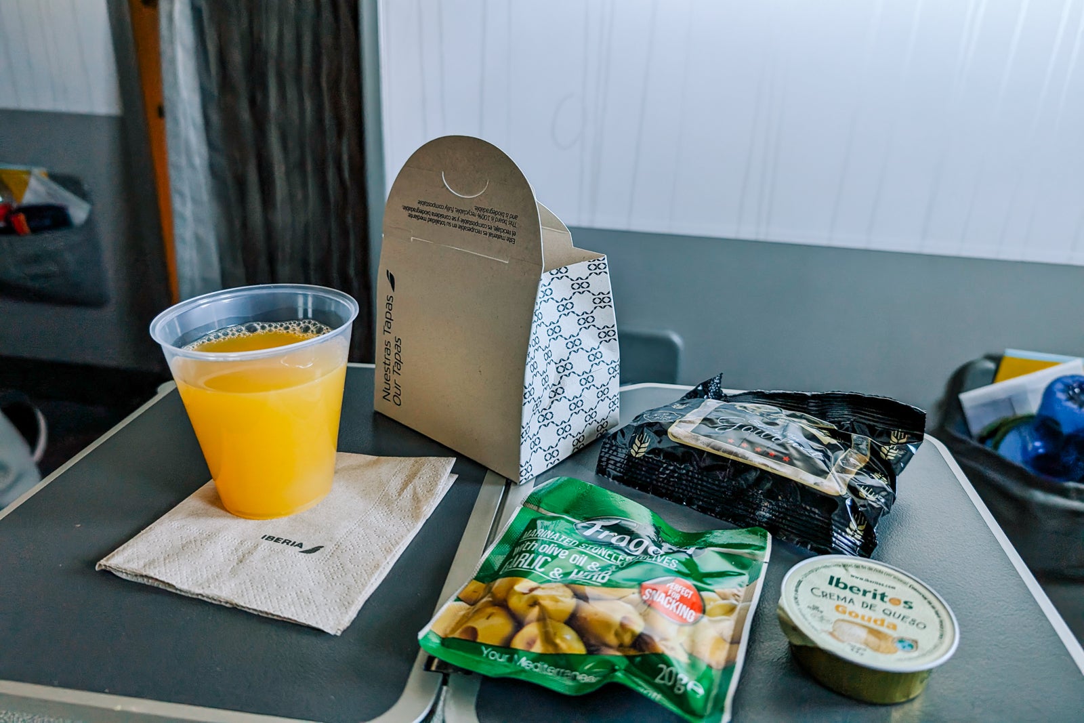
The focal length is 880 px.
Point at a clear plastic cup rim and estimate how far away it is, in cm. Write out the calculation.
Pixel: (248, 293)
Edge pixels: (151, 332), (357, 308)
Apparent span = √((357 − 151)² + (332 − 308)²) = 207 px
True span ≈ 7.9 cm
Depth = focal length × true span ÷ apparent span = 880 × 7.9 ÷ 207 = 33.6 cm
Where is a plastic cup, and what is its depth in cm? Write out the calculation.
Pixel: (263, 395)
Edge pixels: (248, 286), (281, 516)
Apparent span = √((281 − 248)² + (516 − 286)²) = 232 px
True span ≈ 8.7 cm
Depth = focal length × true span ÷ apparent span = 880 × 8.7 ÷ 232 = 33.0 cm
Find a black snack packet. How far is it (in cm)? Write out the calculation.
Pixel: (773, 460)
Edge pixels: (604, 446), (900, 469)
Apparent span = √((900 − 604)² + (469 − 446)²) = 297 px
True span ≈ 12.1 cm
Depth = focal length × true span ÷ apparent span = 880 × 12.1 ÷ 297 = 35.9 cm
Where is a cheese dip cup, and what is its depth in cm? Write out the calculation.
Pixel: (865, 627)
Edge pixels: (783, 590), (943, 661)
Apparent span = √((943 − 783)² + (661 − 590)²) = 175 px
True span ≈ 5.5 cm
Depth = focal length × true span ÷ apparent span = 880 × 5.5 ÷ 175 = 27.7 cm
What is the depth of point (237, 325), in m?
0.357
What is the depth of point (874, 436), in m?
0.367
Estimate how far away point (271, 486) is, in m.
0.332
